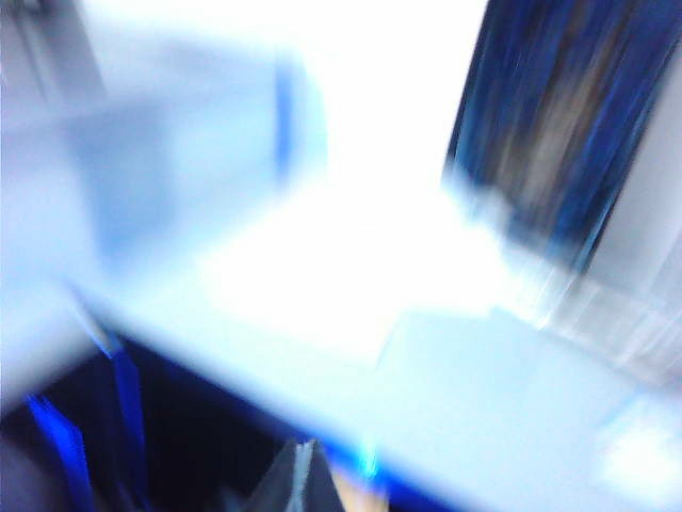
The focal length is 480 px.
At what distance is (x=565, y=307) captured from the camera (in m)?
0.45

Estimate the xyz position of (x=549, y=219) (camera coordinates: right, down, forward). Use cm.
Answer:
(26.6, -4.6, 63.9)

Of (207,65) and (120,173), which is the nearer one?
(120,173)

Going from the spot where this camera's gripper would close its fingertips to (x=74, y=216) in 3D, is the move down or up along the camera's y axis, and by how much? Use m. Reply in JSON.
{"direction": "up", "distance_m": 0.076}

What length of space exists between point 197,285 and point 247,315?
5.8 cm

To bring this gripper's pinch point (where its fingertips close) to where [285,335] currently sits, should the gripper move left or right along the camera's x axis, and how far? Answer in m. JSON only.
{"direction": "left", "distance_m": 0.039}

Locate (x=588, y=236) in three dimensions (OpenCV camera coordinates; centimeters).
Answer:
(30.5, -2.3, 61.4)

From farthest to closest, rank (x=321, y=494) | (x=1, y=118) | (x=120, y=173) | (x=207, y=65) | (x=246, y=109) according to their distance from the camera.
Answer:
1. (x=207, y=65)
2. (x=246, y=109)
3. (x=120, y=173)
4. (x=1, y=118)
5. (x=321, y=494)

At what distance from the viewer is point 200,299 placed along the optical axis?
1.292 feet

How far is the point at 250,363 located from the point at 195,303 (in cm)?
7.9

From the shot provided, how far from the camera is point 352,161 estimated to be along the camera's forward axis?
0.85 m

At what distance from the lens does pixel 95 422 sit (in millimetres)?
375

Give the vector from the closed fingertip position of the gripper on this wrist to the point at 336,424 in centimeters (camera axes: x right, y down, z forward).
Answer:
(0.2, 7.2, 21.6)

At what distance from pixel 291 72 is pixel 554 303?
54.3 cm

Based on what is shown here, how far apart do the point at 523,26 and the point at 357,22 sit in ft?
0.89

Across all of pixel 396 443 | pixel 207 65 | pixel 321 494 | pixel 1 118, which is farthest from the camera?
pixel 207 65

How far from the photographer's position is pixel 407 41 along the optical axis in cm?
73.4

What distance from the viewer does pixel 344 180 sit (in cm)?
87.5

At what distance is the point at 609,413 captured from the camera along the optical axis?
35.2 centimetres

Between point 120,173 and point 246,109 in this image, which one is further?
point 246,109

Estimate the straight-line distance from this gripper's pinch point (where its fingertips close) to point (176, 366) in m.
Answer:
0.27

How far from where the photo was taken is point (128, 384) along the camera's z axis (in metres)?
0.37

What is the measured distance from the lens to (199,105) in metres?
0.61

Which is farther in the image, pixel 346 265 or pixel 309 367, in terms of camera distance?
pixel 346 265

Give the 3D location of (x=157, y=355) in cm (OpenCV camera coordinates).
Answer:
(-13.5, 7.2, 34.6)

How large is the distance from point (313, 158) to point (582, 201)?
46.2cm

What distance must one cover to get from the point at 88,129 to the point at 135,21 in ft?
1.90
